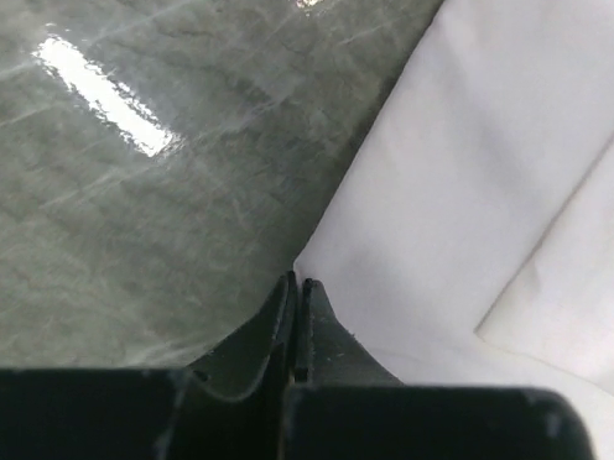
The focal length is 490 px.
From where the camera stands, is pixel column 308, row 346 or pixel column 48, row 125 closer? -> pixel column 308, row 346
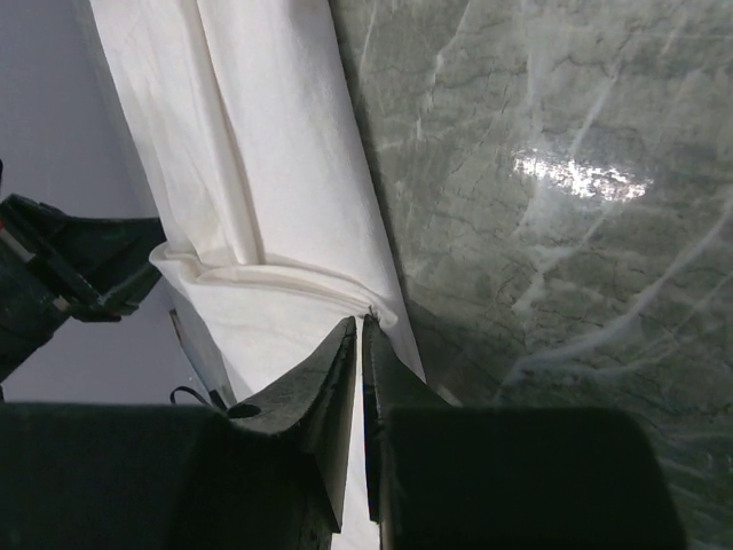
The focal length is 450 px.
From where the camera stands, is pixel column 2, row 299 or pixel column 54, row 63 closer? -> pixel column 2, row 299
